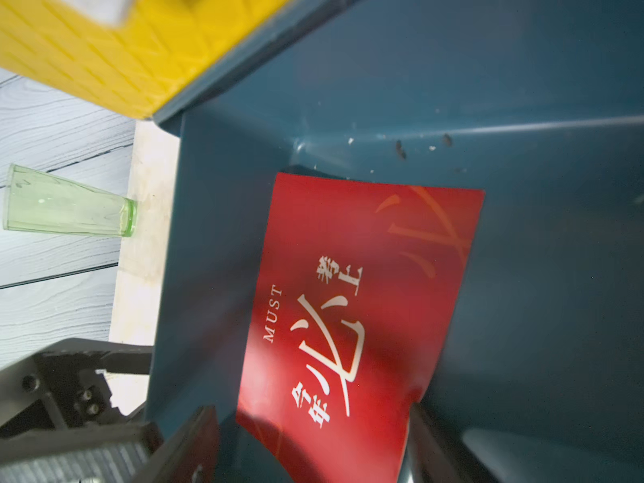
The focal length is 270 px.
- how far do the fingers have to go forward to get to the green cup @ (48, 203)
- 277 mm or so.
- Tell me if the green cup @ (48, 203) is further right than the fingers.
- no
